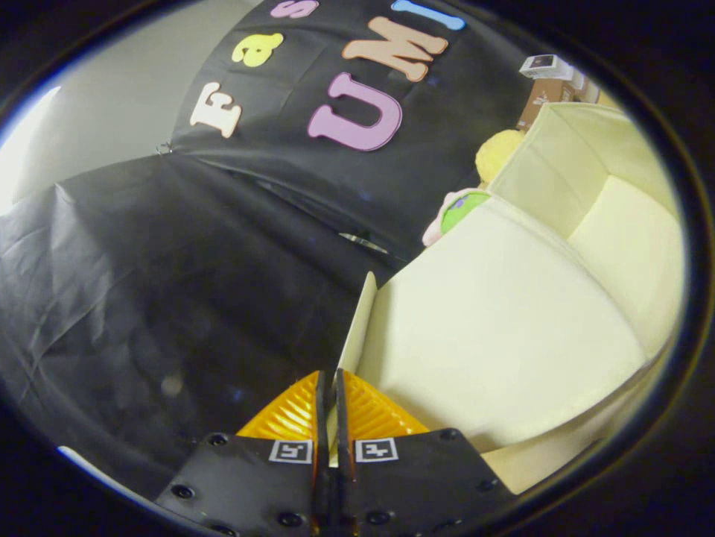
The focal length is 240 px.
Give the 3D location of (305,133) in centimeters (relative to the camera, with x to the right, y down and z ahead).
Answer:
(-17.4, -57.3, 75.4)

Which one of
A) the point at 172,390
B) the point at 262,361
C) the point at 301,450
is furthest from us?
the point at 262,361

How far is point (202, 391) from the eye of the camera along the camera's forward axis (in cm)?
34.0

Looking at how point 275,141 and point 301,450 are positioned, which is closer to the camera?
point 301,450

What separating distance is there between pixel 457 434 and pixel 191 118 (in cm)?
132.3

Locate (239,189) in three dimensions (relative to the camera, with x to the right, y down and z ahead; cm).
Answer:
(-42.6, -33.9, 78.1)

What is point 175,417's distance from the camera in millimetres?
269

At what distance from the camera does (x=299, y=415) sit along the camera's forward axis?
0.09 metres

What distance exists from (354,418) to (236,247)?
0.64m

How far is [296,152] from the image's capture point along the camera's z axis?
0.80 meters

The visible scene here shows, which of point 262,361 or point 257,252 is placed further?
point 257,252

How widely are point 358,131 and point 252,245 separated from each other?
1.889ft

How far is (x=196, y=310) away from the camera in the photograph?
445mm

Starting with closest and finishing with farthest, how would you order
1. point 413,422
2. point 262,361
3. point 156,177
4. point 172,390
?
point 413,422, point 172,390, point 262,361, point 156,177

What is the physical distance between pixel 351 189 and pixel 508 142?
0.61 meters

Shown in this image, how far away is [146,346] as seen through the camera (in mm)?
326

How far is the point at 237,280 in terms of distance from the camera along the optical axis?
0.56 metres

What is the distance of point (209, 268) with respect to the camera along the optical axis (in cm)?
53.2

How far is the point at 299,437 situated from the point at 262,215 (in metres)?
0.80

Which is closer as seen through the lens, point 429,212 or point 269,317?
point 269,317

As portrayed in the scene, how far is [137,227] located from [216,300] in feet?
1.22

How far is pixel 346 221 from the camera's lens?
0.92 meters

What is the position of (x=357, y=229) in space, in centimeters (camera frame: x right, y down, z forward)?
(0.0, -17.4, 93.7)
